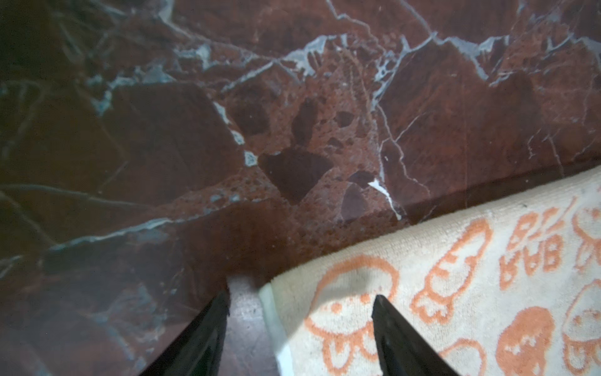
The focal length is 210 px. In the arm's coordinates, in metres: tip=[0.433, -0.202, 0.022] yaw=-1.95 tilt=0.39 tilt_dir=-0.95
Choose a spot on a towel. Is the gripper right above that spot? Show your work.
Towel: at (489, 276)
Where the gripper would land: (296, 304)
Gap right in the picture ≈ 0.112 m
Gap up in the picture ≈ 0.000 m
Picture right, in the arm's axes = (cos(yaw), sin(yaw)) = (cos(-1.95), sin(-1.95)) = (-0.370, -0.929)
Picture up, in the arm's axes = (-sin(yaw), cos(yaw)) = (0.929, -0.370)
Move = gap right × picture right + gap up × picture up = 0.112 × (-0.370, -0.929) + 0.000 × (0.929, -0.370) = (-0.041, -0.104) m
Target = tip + move = (0.433, -0.202) + (-0.041, -0.104) = (0.392, -0.306) m
Distance to move = √((-0.041)² + (-0.104)²) = 0.112 m
Lined up (within 0.02 m)? 0.112 ≥ 0.02, so no
